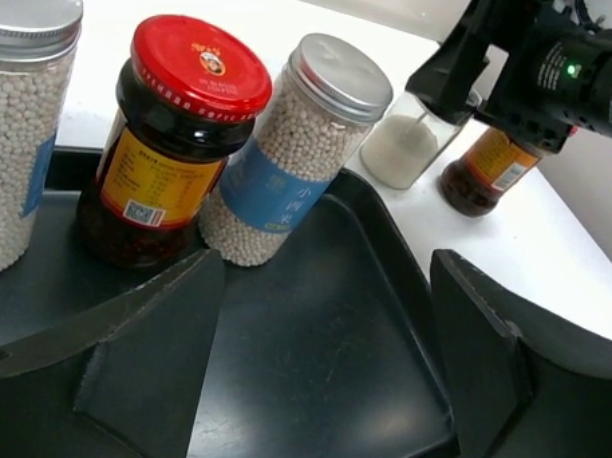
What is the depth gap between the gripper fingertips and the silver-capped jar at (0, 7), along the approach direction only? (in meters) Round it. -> 0.08 meters.
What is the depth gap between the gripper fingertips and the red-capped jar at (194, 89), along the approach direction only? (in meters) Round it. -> 0.09 meters.
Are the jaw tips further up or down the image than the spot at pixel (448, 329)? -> Up.
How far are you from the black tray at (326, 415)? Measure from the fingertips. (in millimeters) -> 192 millimeters.
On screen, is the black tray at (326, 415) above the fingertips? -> No.
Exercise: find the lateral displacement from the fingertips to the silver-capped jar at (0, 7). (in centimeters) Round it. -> 11 centimeters left.
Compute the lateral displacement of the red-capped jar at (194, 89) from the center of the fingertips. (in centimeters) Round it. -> 6 centimeters left.
